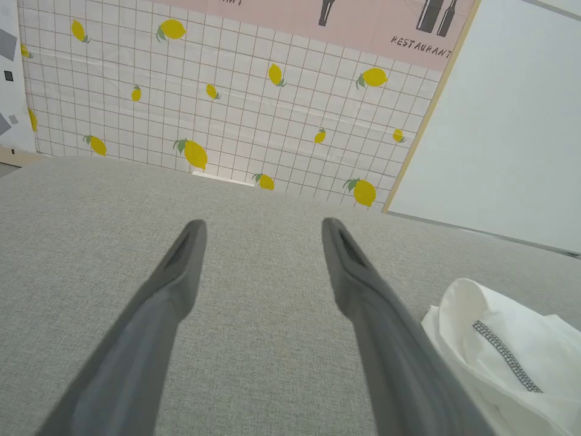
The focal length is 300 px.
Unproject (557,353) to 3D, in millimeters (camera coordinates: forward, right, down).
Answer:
(262, 218, 112)

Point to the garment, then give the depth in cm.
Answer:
(532, 363), 25.4 cm

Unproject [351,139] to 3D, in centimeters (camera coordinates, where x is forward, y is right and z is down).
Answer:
(96.2, 19.2, -25.1)

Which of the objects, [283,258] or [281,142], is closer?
[283,258]

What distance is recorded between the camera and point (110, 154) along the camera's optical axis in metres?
0.959

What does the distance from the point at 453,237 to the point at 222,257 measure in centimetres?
39.1

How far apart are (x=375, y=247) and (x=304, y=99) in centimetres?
63.3

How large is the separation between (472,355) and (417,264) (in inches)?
6.03

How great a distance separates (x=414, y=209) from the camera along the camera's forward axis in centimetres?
128.5

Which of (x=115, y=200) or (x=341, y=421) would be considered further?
(x=115, y=200)

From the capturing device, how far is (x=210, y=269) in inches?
11.68

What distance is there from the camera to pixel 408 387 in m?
0.062

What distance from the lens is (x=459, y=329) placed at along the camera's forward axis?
0.276 m

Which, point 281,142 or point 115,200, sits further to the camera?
point 281,142

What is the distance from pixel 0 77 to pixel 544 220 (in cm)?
211.6

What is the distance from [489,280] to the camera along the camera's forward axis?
41.2 centimetres

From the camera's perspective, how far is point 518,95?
1.070 metres

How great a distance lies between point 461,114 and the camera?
3.596 feet
